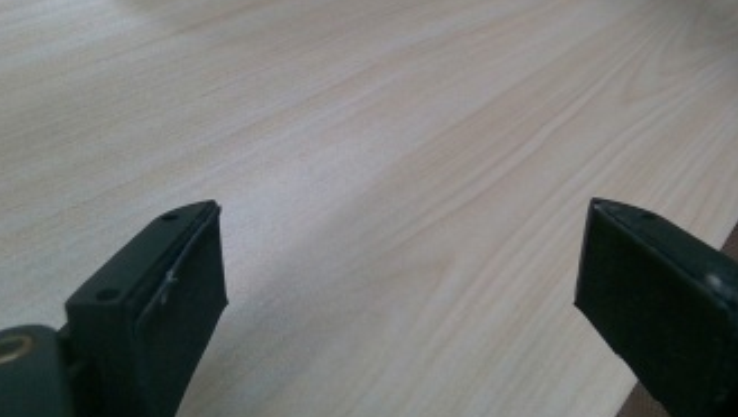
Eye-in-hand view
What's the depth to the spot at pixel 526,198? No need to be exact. 19 cm, roughly.
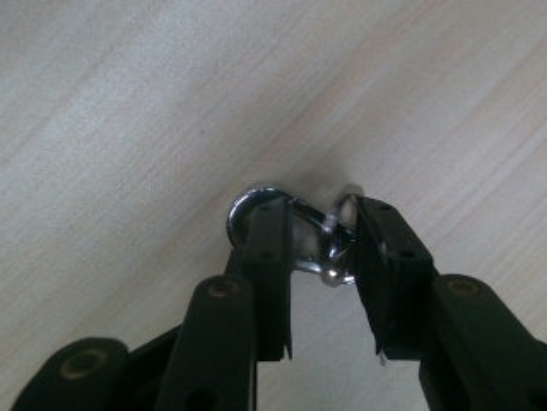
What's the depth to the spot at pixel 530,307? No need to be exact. 14 cm, roughly.
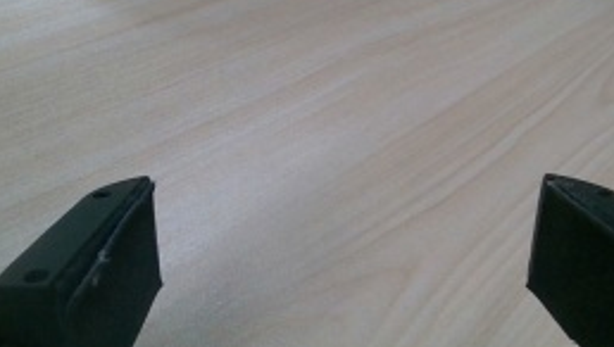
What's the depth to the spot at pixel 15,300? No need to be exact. 6 cm, roughly.
